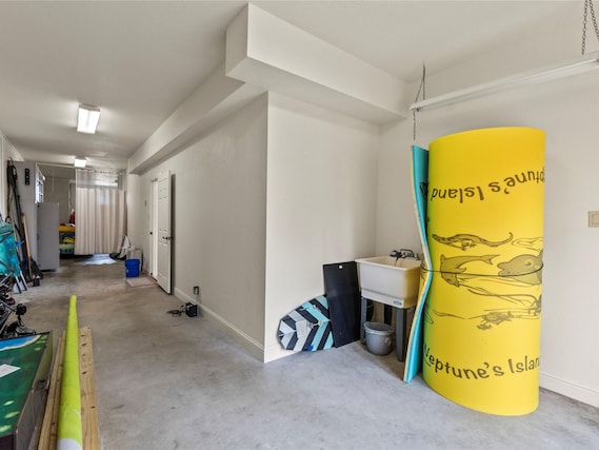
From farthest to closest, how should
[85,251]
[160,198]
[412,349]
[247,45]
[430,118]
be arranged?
[85,251] → [160,198] → [430,118] → [412,349] → [247,45]

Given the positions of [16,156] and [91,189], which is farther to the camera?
[91,189]

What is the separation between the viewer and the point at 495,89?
2426 millimetres

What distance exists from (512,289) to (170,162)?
5.39m

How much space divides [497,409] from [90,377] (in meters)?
3.17

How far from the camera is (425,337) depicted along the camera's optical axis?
2613mm

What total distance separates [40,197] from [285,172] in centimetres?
791

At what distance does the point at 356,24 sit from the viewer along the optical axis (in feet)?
8.05

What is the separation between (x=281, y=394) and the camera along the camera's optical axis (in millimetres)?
2363

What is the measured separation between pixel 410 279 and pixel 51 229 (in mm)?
7910

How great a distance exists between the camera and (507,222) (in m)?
2.23

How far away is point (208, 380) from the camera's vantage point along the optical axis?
251 cm

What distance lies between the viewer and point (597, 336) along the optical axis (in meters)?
2.34

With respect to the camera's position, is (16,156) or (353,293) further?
(16,156)

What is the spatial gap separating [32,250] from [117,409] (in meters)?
5.92

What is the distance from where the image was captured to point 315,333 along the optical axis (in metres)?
3.13

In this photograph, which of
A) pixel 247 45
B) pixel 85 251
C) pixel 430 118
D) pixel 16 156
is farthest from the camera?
pixel 85 251

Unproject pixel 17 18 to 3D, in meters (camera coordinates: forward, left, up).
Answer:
(2.31, 2.24, 1.64)

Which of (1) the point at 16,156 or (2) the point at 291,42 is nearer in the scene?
(2) the point at 291,42

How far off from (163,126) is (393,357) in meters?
4.74

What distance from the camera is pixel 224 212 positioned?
3.59m

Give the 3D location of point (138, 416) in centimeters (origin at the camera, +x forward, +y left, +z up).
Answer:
(203, 111, -131)

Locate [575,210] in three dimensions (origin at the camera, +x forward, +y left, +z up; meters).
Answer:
(2.44, -2.12, 0.11)
